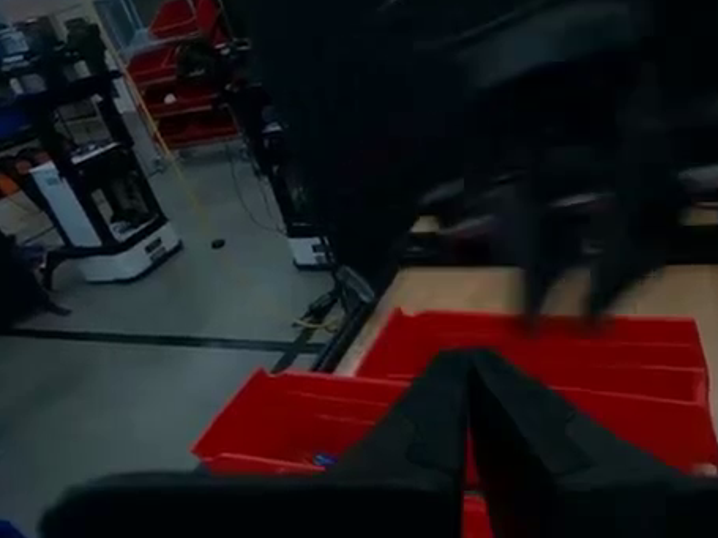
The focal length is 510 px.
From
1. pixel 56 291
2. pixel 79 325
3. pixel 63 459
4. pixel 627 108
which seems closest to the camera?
pixel 627 108

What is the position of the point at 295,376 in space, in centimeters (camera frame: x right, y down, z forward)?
(-5.8, 10.2, 49.5)

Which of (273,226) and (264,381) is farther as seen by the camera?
(273,226)

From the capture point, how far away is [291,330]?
2621mm

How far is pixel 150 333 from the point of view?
9.791ft

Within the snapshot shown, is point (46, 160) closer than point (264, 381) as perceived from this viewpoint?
No

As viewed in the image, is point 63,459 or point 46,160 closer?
point 63,459

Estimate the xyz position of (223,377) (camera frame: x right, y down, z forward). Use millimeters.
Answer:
(-615, 503, 2429)

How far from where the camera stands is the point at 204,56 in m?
2.441

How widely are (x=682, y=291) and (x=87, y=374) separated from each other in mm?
2863

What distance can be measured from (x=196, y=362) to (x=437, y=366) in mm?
2682

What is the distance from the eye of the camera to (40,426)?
8.180 ft

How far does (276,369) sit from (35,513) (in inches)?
39.48

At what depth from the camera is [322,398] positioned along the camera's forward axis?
49.0cm

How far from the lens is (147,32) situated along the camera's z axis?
16.872 ft

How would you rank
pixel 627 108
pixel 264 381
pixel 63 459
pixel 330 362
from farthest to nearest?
1. pixel 63 459
2. pixel 330 362
3. pixel 264 381
4. pixel 627 108

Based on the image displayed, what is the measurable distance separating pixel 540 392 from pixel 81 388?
3011 millimetres

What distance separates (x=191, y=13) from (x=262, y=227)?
2.384 m

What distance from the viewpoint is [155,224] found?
147.30 inches

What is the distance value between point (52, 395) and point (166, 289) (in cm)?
93.9

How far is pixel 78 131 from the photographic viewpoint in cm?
348.3

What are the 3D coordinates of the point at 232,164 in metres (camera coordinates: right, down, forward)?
(-1.308, -1.094, 5.573)

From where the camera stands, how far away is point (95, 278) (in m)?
3.801
